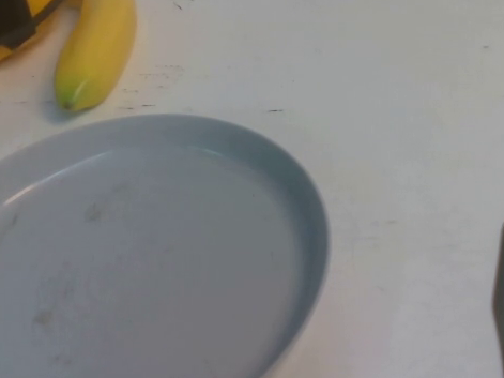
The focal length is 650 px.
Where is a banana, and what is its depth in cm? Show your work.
Position in the image: (95, 54)
Endpoints: (72, 33), (133, 44)
Size in pixels = sqrt((133 - 72)^2 + (44 - 33)^2) = 62 px
Physical size ≈ 3.7 cm
Depth = focal length * physical size / size in pixels = 650 * 3.7 / 62 = 38.8 cm
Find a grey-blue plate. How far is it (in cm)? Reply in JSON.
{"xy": [146, 252], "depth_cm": 28.2}
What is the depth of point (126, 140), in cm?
33.1
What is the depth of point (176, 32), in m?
0.419
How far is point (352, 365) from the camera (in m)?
0.234
